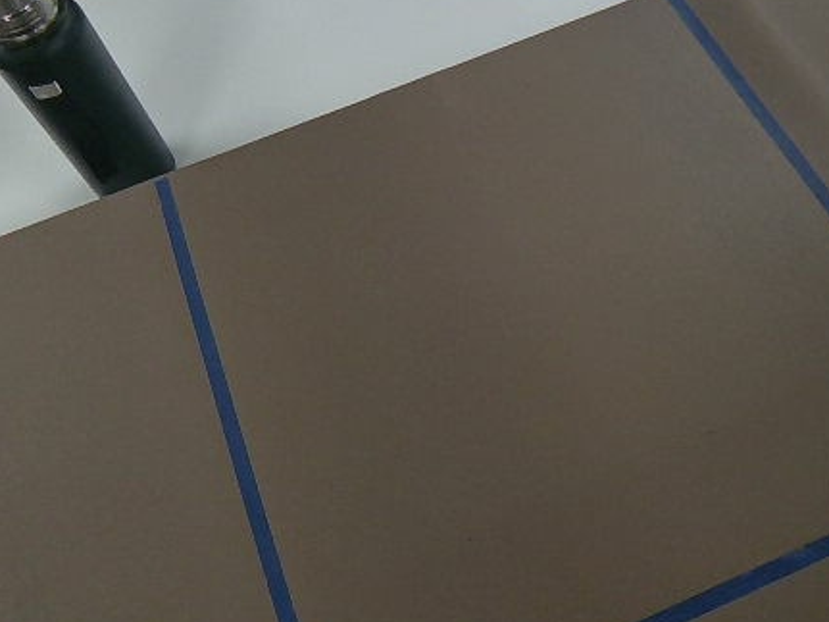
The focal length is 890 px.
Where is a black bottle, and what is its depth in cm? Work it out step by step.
Location: (39, 37)
Opposite edges: (21, 98), (101, 44)
Size in the image = sqrt((101 - 21)^2 + (98 - 44)^2) = 97 px
True size: about 6.5 cm
Distance from the camera = focal length * true size / size in the image = 890 * 6.5 / 97 = 59.6 cm
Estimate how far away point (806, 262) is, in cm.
55.7
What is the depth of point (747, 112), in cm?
61.5
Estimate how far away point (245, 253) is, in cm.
59.7
